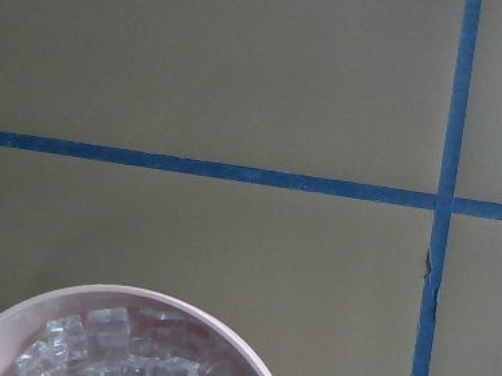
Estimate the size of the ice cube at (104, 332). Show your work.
Real span ≈ 2.4 cm
Edge pixels: (86, 334), (129, 330)
Span in the image = √((129 - 86)² + (334 - 330)²) = 43 px
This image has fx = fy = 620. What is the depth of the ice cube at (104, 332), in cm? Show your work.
Distance from the camera = focal length · real span / span in the image = 620 · 2.4 / 43 = 34.6 cm
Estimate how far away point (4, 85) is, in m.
0.423
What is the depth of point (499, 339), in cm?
37.8
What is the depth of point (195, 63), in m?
0.412
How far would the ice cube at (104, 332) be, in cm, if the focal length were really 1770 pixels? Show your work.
Distance from the camera = focal length · real span / span in the image = 1770 · 2.4 / 43 = 98.8 cm
